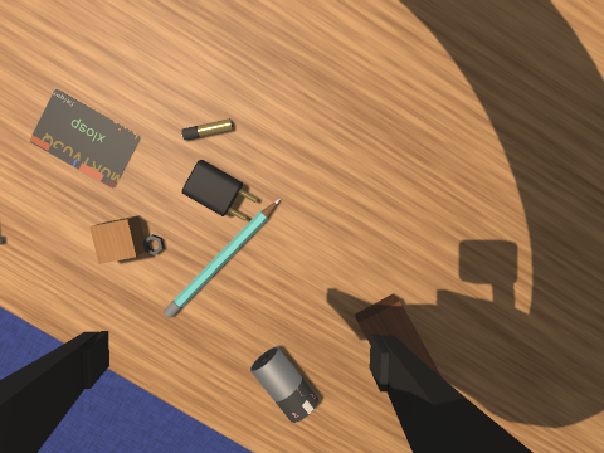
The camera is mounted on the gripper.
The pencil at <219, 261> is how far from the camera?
Its depth is about 439 mm.
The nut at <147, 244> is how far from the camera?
Its depth is about 441 mm.
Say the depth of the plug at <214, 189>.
I'd estimate 417 mm.
